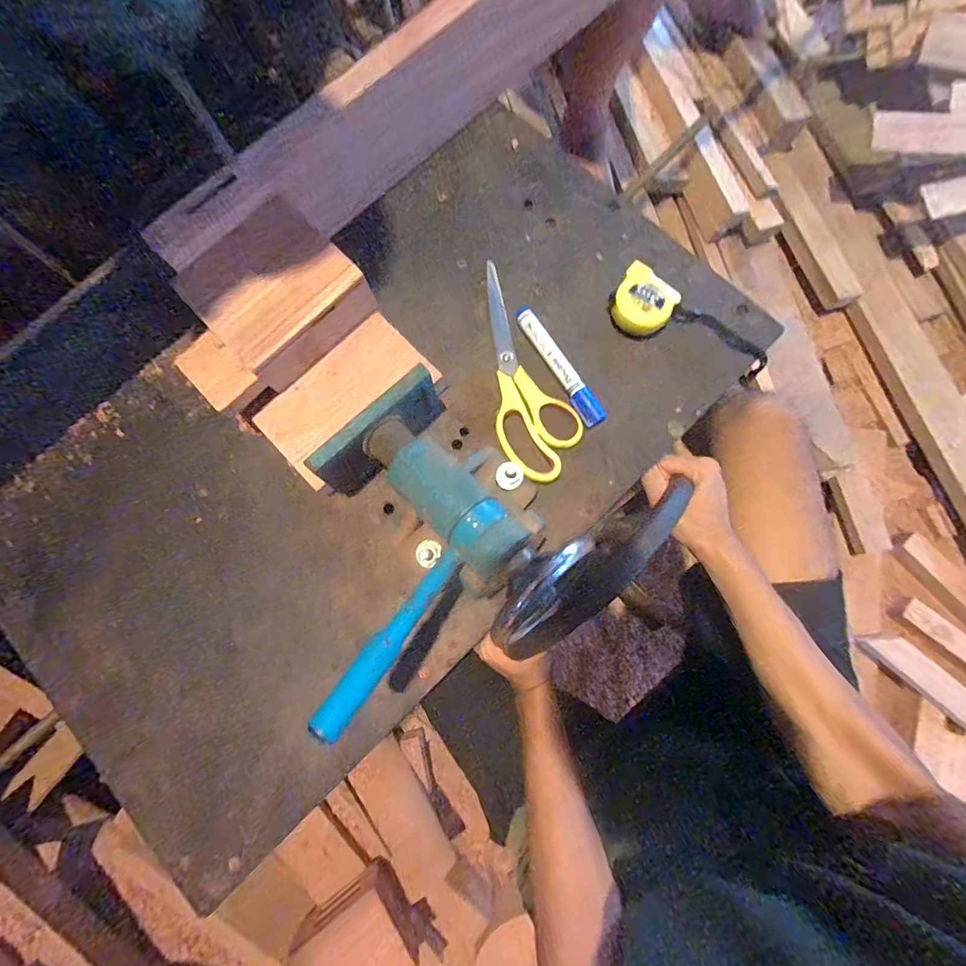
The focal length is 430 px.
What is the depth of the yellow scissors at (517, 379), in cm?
42.9
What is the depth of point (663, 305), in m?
0.412
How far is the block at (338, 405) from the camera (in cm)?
41.9
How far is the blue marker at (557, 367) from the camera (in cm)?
42.6
